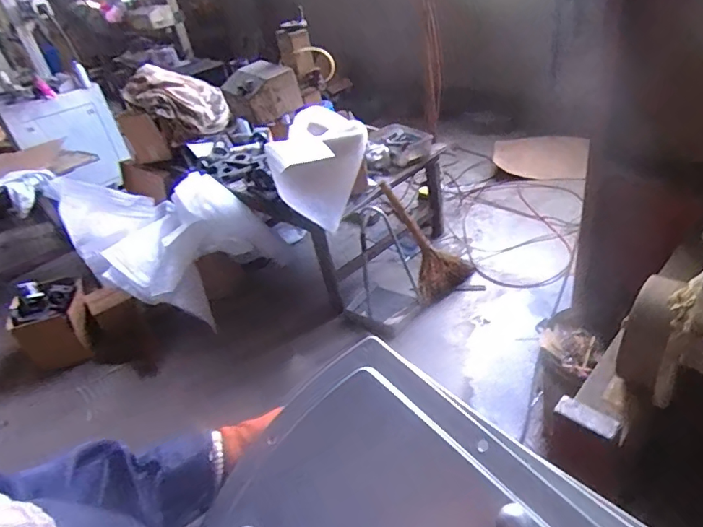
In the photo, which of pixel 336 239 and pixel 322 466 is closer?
pixel 322 466

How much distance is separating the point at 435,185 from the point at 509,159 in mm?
712

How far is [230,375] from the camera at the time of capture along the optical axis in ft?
6.920

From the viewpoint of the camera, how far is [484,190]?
269.2 centimetres

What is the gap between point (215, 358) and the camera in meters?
2.096

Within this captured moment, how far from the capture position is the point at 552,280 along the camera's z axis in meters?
2.016

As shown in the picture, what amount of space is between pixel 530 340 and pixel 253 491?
156.3 cm

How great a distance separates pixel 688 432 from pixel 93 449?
127.2cm

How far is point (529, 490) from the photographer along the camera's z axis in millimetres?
376

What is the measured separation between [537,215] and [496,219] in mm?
208

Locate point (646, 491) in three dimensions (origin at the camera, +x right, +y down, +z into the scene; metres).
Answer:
(0.718, 0.557, 1.131)

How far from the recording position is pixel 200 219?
2.206 metres

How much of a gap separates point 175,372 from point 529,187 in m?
1.996

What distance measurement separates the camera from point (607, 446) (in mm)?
1216

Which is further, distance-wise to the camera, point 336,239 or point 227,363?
point 336,239

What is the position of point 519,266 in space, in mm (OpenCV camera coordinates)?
(766, 14, 2162)

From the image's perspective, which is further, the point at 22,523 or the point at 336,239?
the point at 336,239

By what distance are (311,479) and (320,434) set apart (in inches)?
1.51

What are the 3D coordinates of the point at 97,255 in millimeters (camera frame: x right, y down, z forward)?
(-1121, -38, 2303)

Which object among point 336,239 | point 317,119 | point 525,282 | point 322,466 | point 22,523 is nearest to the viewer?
point 22,523

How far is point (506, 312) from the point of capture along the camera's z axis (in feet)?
6.439

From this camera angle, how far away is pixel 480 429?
419 millimetres

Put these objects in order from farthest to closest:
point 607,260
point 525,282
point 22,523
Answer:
point 525,282 → point 607,260 → point 22,523
